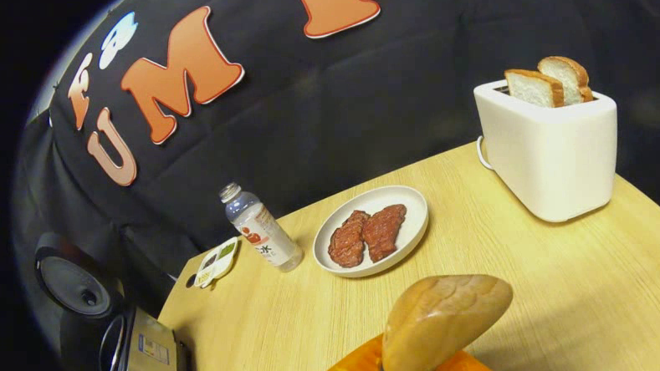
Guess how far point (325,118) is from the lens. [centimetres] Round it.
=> ~59cm
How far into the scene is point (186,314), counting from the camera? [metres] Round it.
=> ~0.55m
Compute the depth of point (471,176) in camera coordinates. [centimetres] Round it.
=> ~43cm
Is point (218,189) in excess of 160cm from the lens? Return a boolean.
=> false
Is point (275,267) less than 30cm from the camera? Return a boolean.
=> false
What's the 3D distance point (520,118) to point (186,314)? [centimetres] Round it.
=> ~81cm
